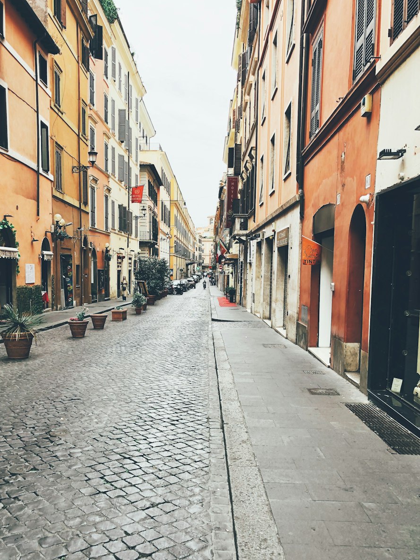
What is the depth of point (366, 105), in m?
6.547
